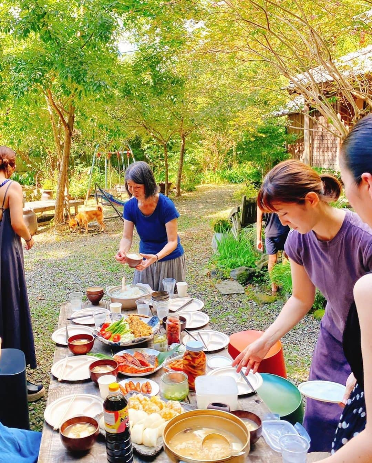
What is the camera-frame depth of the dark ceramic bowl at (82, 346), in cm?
228.1
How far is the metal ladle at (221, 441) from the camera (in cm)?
145.1
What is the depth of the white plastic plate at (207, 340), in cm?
244.3
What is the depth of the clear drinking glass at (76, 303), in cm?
289.6
